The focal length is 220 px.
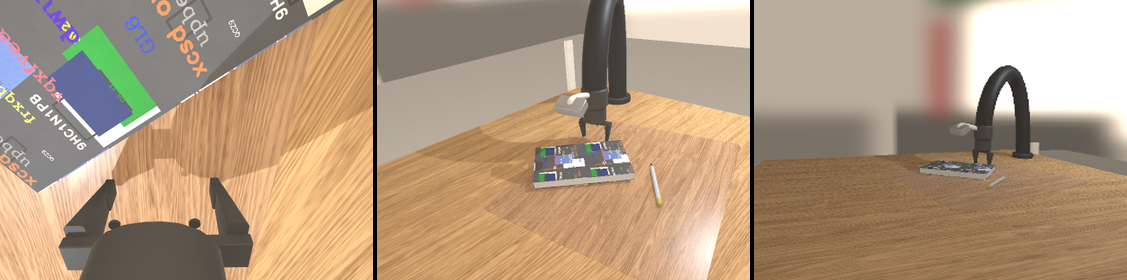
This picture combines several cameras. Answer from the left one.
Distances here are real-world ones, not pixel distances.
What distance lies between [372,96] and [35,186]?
0.678 feet

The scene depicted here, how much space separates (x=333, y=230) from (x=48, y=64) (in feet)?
0.759

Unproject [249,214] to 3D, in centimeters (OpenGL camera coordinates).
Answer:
(4.9, -5.8, -17.5)

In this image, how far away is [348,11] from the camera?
0.115 metres

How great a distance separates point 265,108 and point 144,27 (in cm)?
8.2

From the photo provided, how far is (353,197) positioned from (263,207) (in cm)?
6.8

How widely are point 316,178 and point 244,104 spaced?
0.265ft

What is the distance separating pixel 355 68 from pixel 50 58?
159 mm

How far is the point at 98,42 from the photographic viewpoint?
3.83 inches

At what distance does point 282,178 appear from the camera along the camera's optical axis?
16.1 centimetres

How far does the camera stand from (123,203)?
0.536ft

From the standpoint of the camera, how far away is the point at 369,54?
0.125 meters

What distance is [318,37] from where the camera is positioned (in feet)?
0.394

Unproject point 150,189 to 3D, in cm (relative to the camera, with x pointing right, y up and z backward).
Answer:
(-2.6, -3.5, -15.9)

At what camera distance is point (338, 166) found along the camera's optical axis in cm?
15.9

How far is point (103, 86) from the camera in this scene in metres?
0.106

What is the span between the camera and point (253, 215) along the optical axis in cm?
17.6

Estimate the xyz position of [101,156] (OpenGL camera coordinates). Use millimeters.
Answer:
(-55, -11, -144)
